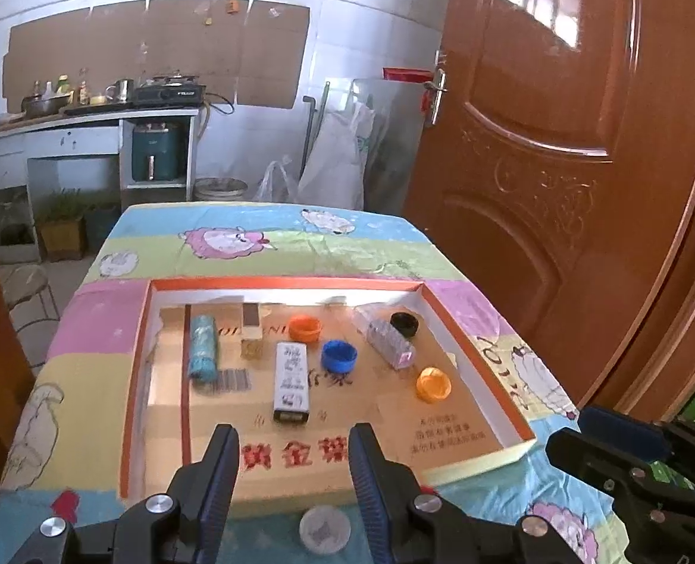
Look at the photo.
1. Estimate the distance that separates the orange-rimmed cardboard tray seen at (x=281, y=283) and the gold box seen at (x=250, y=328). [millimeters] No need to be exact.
76
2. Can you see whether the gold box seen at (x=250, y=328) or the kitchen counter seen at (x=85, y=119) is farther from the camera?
kitchen counter
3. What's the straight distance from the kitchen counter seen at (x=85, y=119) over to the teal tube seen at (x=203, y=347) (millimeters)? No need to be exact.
1515
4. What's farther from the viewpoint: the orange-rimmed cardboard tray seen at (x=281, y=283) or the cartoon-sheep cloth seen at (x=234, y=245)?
cartoon-sheep cloth
